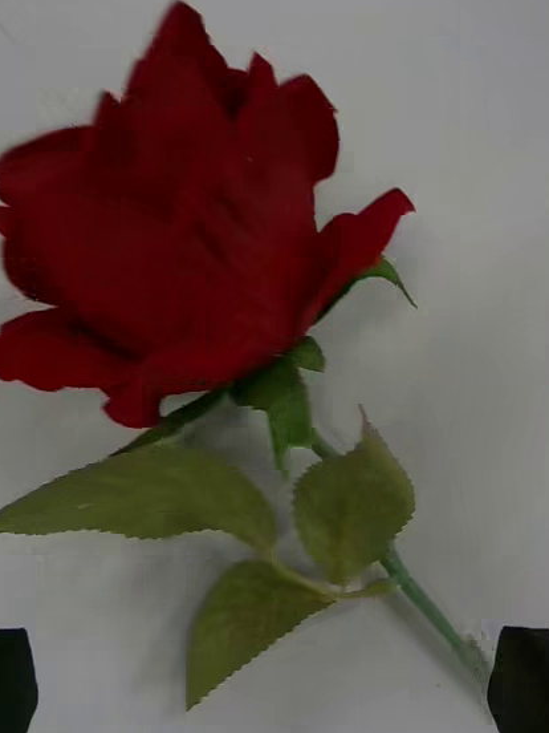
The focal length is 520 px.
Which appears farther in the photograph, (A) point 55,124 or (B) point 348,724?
(B) point 348,724

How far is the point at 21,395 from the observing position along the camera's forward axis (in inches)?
5.61

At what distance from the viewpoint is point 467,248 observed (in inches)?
6.73

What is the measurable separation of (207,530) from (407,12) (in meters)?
0.169

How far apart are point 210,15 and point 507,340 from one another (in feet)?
0.443

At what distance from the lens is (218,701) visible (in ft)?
0.530

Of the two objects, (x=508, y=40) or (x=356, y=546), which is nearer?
(x=356, y=546)

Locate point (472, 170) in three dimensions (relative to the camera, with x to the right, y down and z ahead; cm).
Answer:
(6.4, -6.3, 16.9)

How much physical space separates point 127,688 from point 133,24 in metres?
0.193

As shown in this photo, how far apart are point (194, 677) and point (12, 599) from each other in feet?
0.191

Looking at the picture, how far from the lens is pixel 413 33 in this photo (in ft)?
0.530

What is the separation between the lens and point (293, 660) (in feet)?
0.547

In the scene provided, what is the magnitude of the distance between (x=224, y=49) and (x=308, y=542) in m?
0.139

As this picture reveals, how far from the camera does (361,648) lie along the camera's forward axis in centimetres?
17.2

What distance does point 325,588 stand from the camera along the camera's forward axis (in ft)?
0.541

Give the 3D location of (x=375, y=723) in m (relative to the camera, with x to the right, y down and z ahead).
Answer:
(0.035, 0.124, 0.176)

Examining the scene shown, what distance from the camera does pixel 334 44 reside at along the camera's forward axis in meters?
0.156

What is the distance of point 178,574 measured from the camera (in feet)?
0.511

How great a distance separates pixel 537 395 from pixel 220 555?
4.75 inches

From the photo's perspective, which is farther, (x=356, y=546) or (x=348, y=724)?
(x=348, y=724)

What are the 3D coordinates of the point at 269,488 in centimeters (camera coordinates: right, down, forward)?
(-0.1, 3.8, 16.0)
